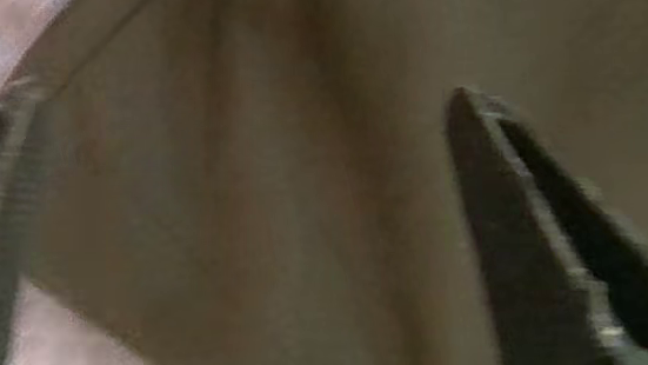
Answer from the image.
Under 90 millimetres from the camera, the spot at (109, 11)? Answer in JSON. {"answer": false}
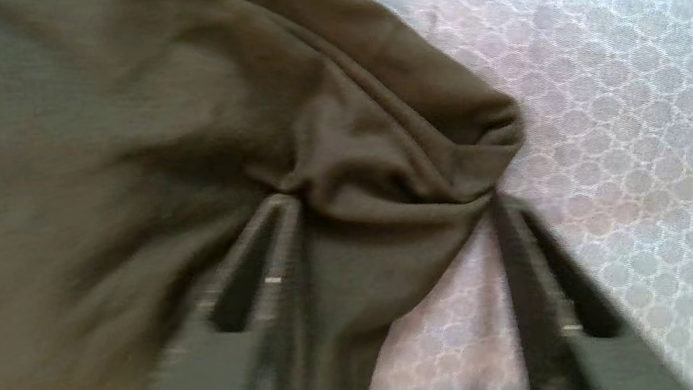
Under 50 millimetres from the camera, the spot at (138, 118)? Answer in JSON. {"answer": false}
